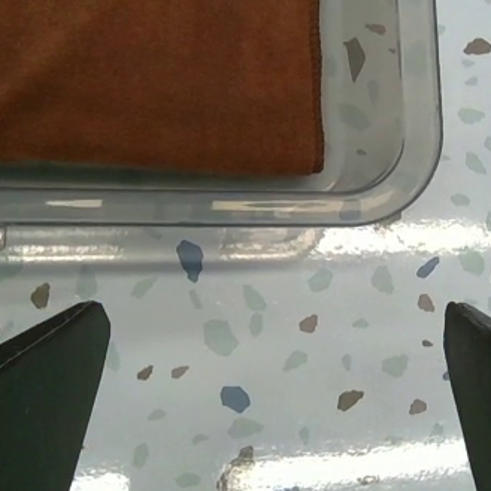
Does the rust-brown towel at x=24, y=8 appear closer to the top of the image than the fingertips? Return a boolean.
True.
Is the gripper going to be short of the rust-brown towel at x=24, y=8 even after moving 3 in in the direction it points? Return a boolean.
true
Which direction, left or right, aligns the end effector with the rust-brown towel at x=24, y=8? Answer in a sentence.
To grasp the rust-brown towel at x=24, y=8, the jaws have to slide left.
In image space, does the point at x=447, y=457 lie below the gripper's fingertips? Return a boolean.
True.
